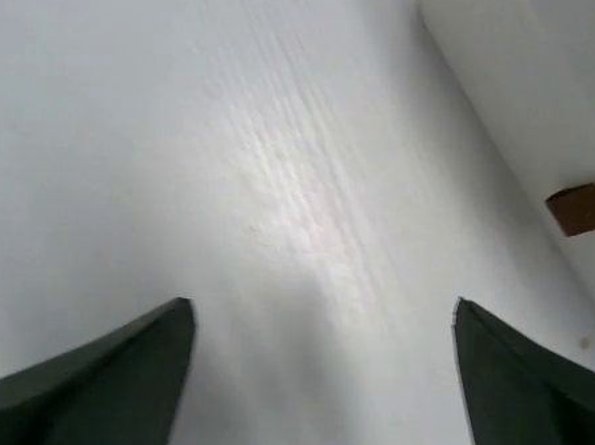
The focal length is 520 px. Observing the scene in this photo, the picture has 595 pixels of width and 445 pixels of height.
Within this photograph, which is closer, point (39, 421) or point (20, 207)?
point (39, 421)

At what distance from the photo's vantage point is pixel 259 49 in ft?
0.869

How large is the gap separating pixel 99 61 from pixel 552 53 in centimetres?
20.0

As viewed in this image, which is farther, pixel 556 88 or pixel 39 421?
pixel 556 88

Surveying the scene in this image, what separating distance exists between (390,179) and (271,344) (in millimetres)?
101

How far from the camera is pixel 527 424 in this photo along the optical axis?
8.9 cm

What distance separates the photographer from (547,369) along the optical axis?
90 mm

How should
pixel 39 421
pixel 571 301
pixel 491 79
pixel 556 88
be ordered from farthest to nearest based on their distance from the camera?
pixel 571 301 > pixel 491 79 > pixel 556 88 > pixel 39 421

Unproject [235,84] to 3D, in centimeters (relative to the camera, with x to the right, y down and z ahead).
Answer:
(-3.0, -6.7, 26.2)

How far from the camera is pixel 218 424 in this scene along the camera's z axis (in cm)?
24.6

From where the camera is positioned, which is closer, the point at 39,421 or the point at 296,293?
the point at 39,421

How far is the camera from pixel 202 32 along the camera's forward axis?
26.3cm

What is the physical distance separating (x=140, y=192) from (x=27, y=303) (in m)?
0.070

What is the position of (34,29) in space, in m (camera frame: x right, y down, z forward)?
(-0.120, -0.088, 0.256)

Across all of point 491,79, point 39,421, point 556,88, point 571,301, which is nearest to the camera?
point 39,421

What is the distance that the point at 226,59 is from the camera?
0.263m

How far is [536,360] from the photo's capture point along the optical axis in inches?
3.78

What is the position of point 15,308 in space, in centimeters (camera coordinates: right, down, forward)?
(-12.6, 3.9, 24.3)

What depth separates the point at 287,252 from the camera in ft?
0.842

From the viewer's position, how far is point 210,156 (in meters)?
0.258

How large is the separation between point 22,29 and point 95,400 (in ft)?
0.718

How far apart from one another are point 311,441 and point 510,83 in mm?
194

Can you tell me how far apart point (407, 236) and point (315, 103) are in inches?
3.20
